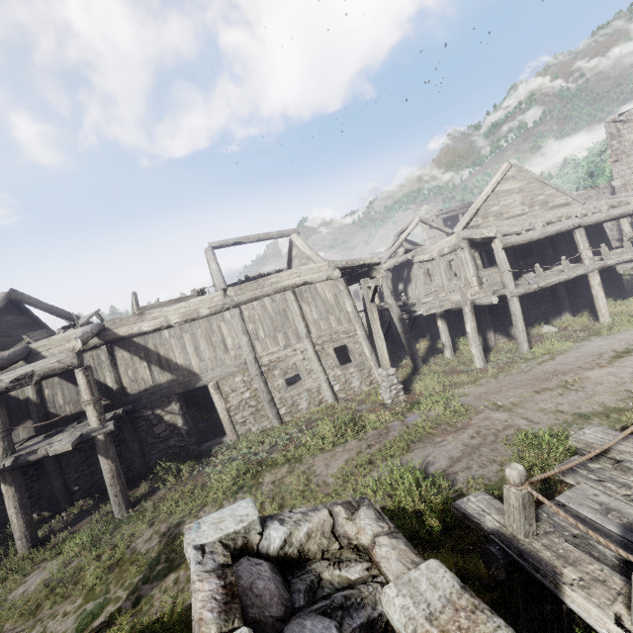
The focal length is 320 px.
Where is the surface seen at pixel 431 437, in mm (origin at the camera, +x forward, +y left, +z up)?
(8773, -3194, -3359)

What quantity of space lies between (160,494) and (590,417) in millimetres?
12242

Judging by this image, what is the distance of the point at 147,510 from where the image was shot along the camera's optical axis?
900 centimetres

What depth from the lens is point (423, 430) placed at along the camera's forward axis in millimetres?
9148

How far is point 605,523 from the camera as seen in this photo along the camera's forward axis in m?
3.36

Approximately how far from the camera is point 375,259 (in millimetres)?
14562

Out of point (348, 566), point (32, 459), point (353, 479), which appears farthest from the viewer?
point (32, 459)

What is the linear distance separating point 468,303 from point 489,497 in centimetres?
1036

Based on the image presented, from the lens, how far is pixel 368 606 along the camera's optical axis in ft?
6.27

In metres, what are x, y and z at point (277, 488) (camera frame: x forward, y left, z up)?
(8.28, 1.02, -4.49)

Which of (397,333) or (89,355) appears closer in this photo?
(89,355)

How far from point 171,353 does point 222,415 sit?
3071mm

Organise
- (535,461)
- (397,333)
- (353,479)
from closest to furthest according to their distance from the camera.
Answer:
(535,461) → (353,479) → (397,333)

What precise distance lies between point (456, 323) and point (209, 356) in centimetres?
1332

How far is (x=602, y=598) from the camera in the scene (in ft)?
8.54

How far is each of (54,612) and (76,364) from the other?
221 inches

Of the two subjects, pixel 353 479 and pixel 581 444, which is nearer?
pixel 581 444

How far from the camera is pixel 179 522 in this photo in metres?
7.96

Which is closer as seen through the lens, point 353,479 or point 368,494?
point 368,494

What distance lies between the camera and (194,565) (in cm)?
187

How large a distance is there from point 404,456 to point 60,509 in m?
11.5

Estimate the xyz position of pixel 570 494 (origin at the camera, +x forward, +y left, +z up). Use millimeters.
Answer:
(3844, -3081, -2156)

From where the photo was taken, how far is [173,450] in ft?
38.3
